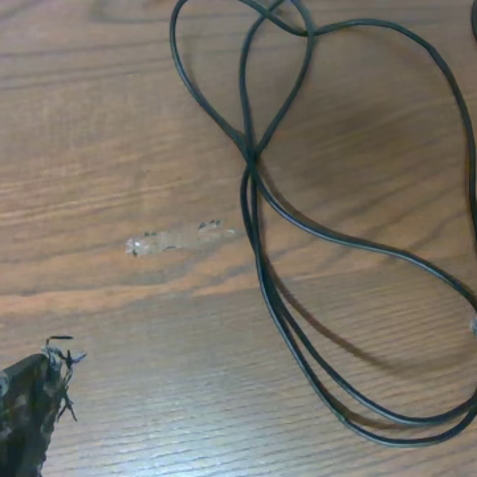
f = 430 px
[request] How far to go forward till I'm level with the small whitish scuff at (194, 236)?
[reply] The small whitish scuff at (194, 236) is 22.2 centimeters ahead.
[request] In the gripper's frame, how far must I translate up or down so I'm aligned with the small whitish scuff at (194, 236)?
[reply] The gripper's vertical error to the small whitish scuff at (194, 236), expressed in its own frame, is 6.3 centimeters down.
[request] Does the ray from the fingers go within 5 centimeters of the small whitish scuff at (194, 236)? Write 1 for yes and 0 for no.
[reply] 0
